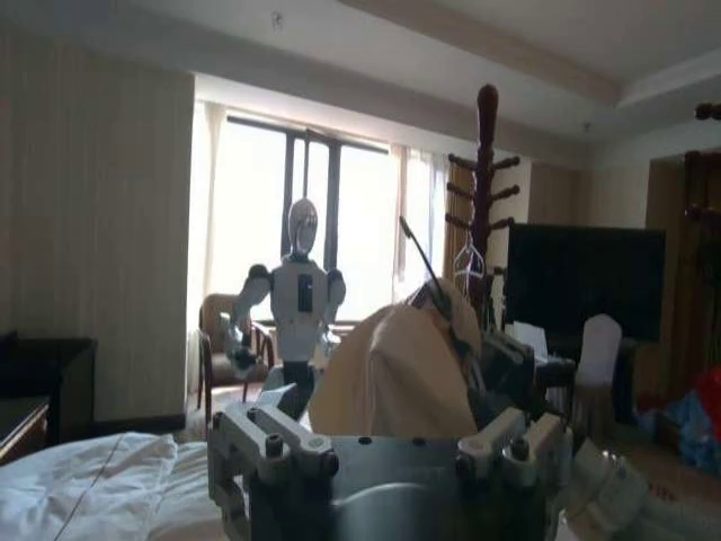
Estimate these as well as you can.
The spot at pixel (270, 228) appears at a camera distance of 4.5 m.
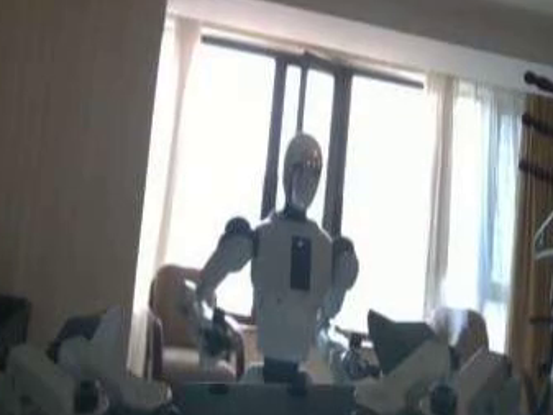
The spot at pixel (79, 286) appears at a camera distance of 3.3 m.
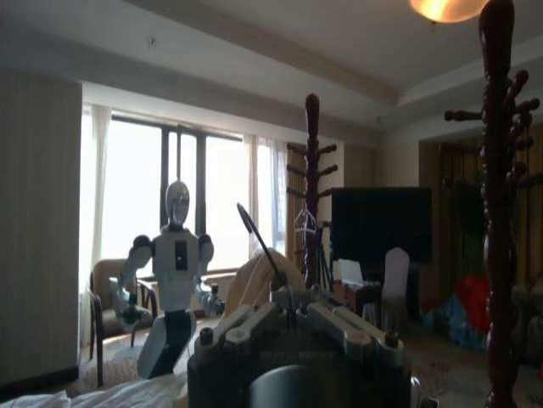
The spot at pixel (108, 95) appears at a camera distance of 3.2 m.
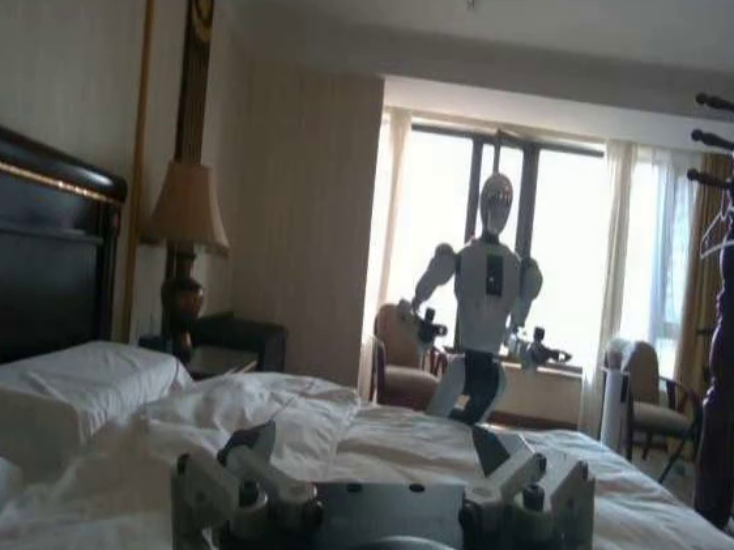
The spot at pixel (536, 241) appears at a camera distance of 4.8 m.
